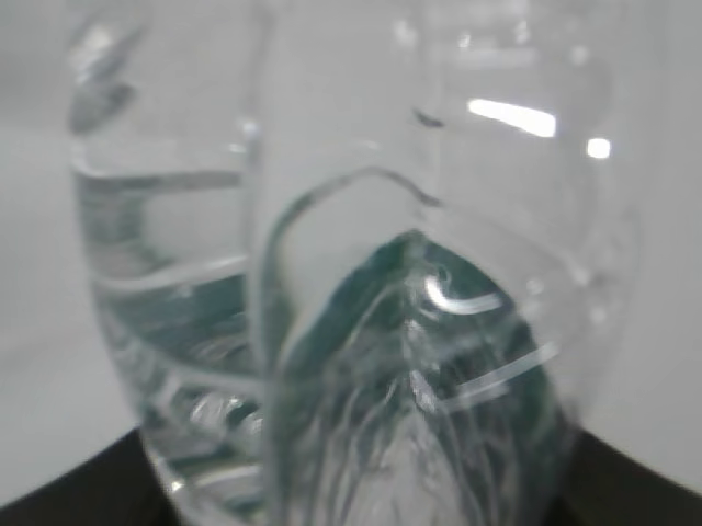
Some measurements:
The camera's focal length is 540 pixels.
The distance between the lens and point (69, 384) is 229 millimeters.
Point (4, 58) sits 186 millimeters from the camera.
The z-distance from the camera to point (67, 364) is 227 millimeters.
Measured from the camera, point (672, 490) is 65 millimeters away.
